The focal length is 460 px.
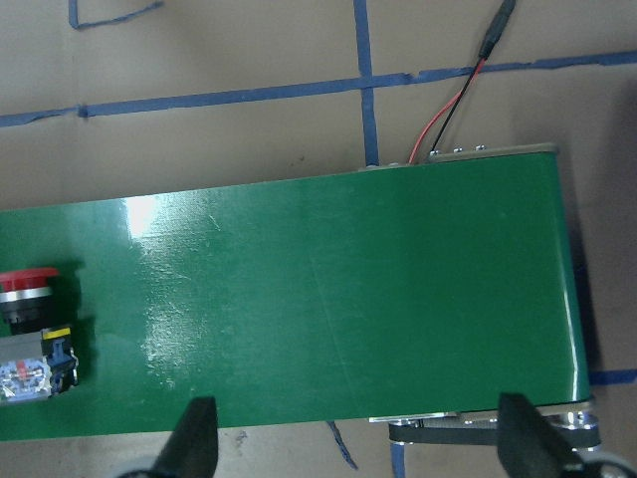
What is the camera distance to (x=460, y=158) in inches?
11.28

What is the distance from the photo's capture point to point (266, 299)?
0.292 m

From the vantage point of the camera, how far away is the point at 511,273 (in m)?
0.281

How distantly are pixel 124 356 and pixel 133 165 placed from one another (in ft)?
0.529

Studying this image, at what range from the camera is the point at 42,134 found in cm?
38.9

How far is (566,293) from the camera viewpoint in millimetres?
277

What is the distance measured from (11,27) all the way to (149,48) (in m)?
0.129

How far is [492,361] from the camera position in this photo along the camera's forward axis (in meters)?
0.277

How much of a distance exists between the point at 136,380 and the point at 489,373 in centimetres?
21.8

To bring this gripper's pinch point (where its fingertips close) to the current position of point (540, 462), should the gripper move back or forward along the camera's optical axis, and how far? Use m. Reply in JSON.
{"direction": "back", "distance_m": 0.044}

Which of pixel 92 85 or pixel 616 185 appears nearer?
pixel 616 185

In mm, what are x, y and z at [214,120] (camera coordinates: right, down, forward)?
(-86, -96, 377)

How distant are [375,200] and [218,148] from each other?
6.02 inches

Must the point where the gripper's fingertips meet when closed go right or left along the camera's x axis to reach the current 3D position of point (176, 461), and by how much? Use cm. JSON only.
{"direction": "left", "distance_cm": 4.6}

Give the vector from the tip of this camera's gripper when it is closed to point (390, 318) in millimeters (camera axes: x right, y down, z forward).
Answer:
(31, -9, 124)

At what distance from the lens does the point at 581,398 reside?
0.878ft

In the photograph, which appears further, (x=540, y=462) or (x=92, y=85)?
(x=92, y=85)

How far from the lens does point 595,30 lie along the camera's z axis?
35.8 centimetres

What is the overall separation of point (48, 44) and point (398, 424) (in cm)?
41.7

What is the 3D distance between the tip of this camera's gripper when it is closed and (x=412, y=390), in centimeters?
13.1

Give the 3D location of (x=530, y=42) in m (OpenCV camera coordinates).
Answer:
(0.164, -0.154, 0.361)

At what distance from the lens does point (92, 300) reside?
0.990ft

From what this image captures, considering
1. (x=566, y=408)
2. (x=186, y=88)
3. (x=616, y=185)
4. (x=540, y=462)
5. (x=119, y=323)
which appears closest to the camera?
(x=540, y=462)

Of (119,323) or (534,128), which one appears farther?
(534,128)

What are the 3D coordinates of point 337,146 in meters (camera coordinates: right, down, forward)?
(0.014, -0.073, 0.367)

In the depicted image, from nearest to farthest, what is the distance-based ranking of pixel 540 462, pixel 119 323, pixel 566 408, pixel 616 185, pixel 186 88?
pixel 540 462
pixel 566 408
pixel 119 323
pixel 616 185
pixel 186 88
